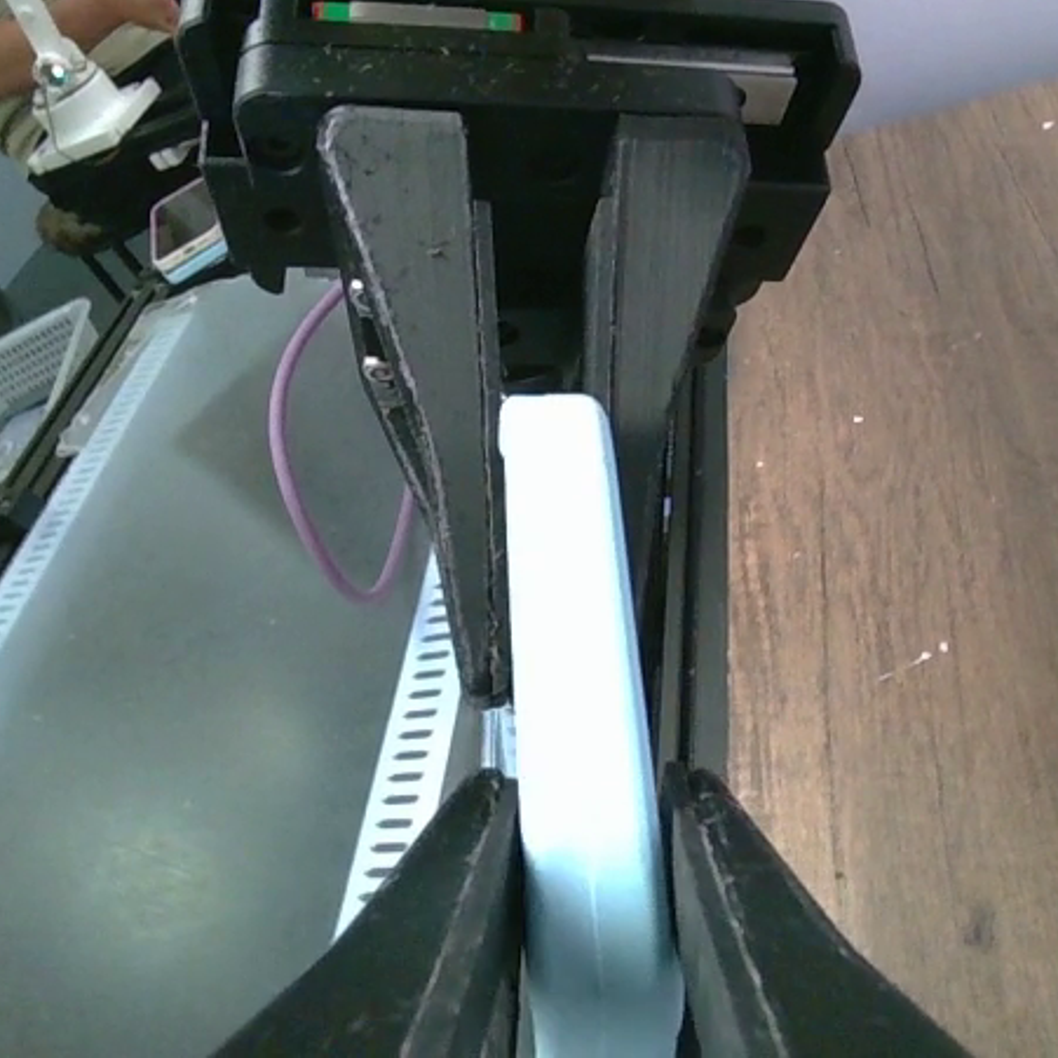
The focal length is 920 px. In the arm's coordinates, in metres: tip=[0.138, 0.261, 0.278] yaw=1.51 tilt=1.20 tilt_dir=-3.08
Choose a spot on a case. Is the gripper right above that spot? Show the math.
Case: at (578, 683)
Spot straight below the gripper: (592, 825)
Error right in the image ≈ 0.005 m
Error up in the image ≈ 0.005 m
Image right, in the arm's axes = (cos(yaw), sin(yaw)) = (cos(1.51), sin(1.51)) = (0.061, 0.998)
Image up, in the arm's axes = (-sin(yaw), cos(yaw)) = (-0.998, 0.061)
Move = error right · image right + error up · image up = 0.005 · (0.061, 0.998) + 0.005 · (-0.998, 0.061) = (-0.005, 0.005) m
Goal = tip + move = (0.138, 0.261) + (-0.005, 0.005) = (0.133, 0.266) m
Length of the move = √((-0.005)² + 0.005²) = 0.007 m
Lined up (within 0.02 m)? 0.007 < 0.02, so yes
